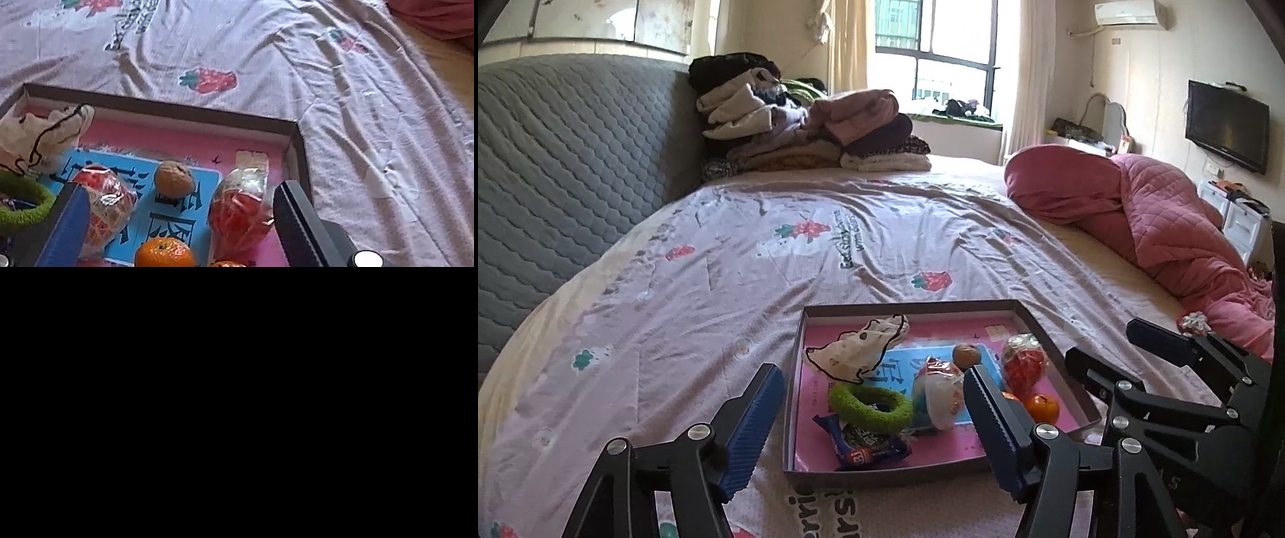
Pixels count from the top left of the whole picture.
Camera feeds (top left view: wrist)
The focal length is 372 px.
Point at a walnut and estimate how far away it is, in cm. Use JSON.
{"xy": [176, 179], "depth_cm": 29.5}
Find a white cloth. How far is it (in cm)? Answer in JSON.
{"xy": [33, 135], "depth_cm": 26.7}
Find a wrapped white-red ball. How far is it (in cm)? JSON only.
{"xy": [103, 210], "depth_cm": 23.6}
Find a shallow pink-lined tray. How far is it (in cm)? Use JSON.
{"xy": [300, 153], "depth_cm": 33.3}
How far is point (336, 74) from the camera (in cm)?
49.4
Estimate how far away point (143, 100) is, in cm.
38.2
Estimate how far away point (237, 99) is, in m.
0.44
